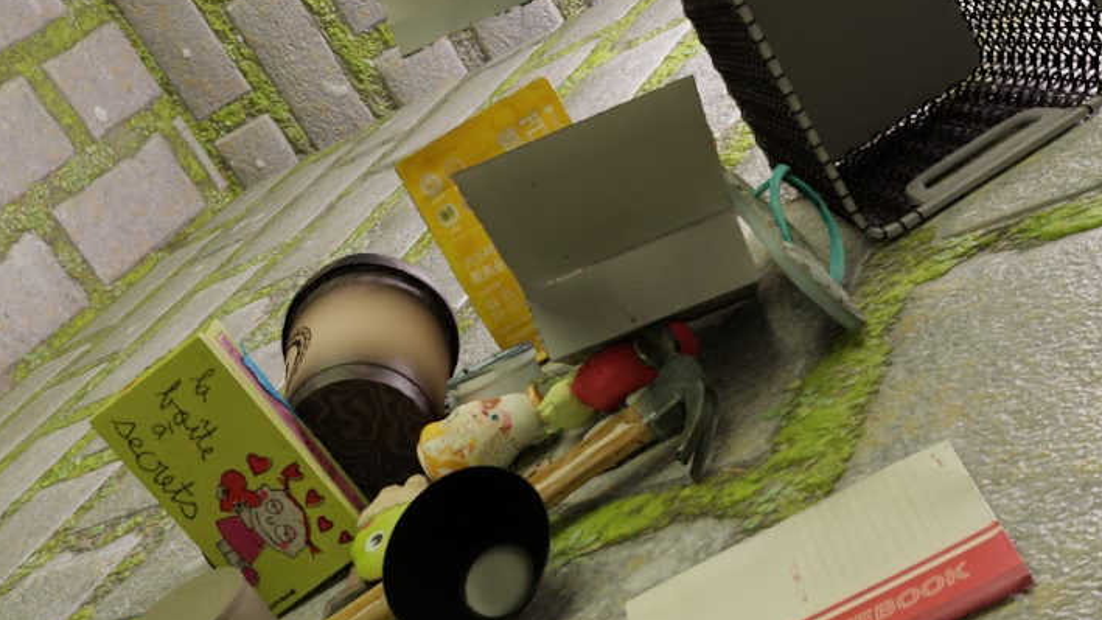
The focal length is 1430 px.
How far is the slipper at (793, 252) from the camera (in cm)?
108.8
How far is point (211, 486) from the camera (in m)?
1.115
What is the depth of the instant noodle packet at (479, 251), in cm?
131.2
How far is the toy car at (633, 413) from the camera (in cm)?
104.9
